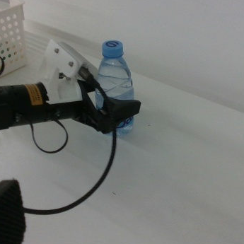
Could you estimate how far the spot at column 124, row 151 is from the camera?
Maybe 536 mm.
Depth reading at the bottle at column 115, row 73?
Somewhere near 496 mm.
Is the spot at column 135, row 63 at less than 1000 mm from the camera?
yep
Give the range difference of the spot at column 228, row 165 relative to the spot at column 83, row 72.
78 mm farther.
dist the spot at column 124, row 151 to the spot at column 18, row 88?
About 208 mm apart.
